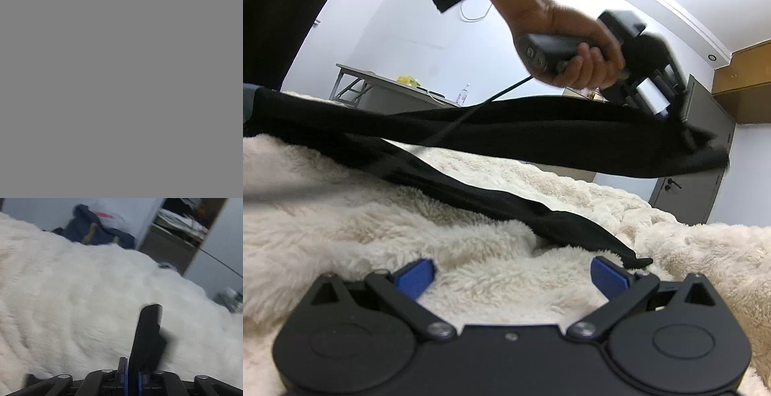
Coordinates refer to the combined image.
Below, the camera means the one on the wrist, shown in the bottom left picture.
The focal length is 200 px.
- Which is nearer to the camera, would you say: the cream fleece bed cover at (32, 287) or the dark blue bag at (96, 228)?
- the cream fleece bed cover
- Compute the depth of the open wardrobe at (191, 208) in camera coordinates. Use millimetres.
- approx. 1427 mm
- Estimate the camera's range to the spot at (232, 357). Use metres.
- approx. 0.303 m
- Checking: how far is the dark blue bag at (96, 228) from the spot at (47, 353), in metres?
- approx. 1.414 m
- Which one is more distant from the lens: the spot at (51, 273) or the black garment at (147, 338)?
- the spot at (51, 273)
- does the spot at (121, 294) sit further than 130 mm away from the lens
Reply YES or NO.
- YES
